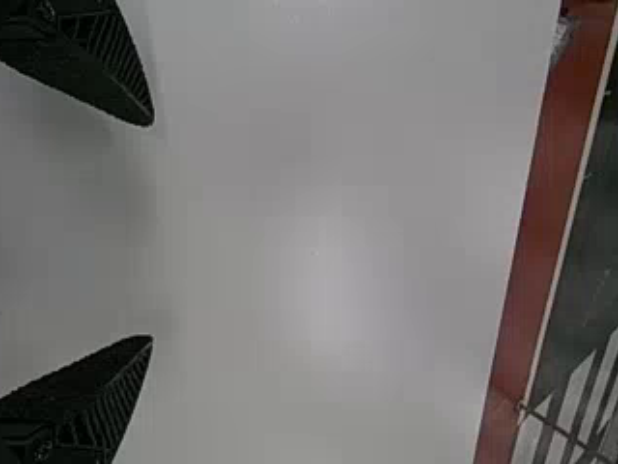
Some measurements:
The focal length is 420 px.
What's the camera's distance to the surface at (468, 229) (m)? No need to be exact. 0.39 m
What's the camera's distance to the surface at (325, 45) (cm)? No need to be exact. 24 cm
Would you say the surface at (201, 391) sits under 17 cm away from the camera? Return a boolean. false
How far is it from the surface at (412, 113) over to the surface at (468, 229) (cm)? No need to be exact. 15 cm
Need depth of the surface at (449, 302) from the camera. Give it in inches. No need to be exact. 16 in
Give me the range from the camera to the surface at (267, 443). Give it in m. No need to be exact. 0.32 m
